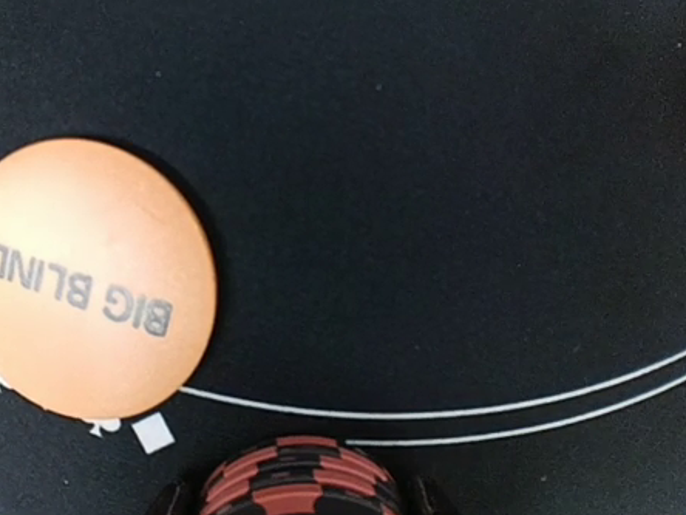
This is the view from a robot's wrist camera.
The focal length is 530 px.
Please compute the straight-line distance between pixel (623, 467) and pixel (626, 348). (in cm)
Around 3.0 cm, point to point.
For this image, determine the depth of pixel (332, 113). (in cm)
Around 8.1 cm.
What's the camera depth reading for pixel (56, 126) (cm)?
The depth is 7.7 cm.
